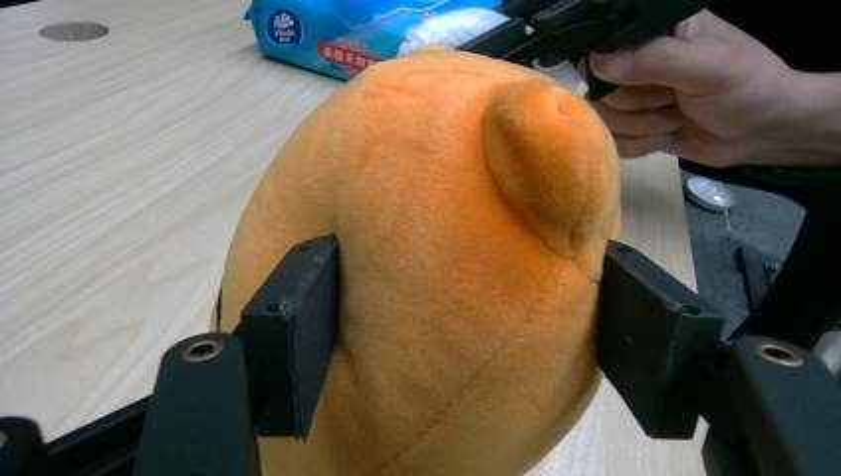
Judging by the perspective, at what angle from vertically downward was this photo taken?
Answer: approximately 47°
